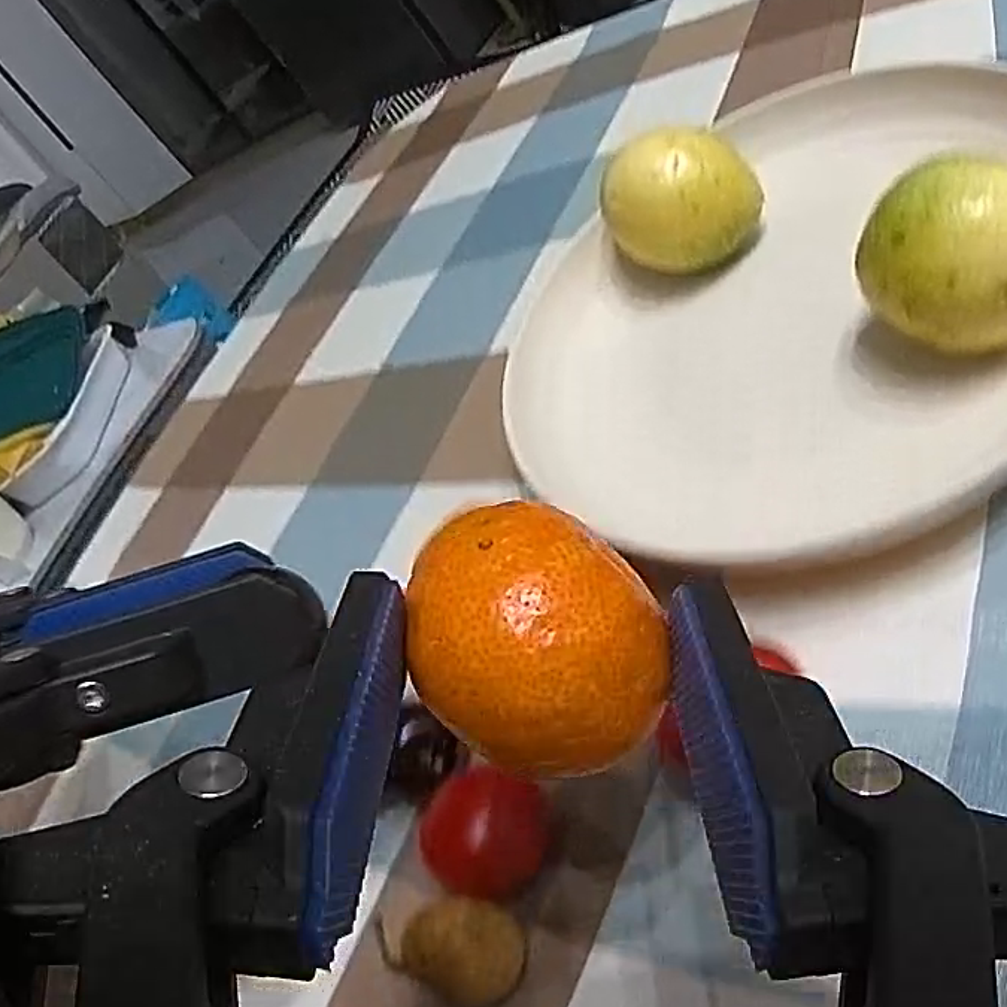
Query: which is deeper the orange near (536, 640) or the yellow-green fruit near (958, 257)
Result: yellow-green fruit
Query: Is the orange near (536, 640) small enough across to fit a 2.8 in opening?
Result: yep
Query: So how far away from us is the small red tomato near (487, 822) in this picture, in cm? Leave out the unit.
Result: 16.2
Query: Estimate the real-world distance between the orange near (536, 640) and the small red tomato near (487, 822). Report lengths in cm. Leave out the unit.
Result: 8.0
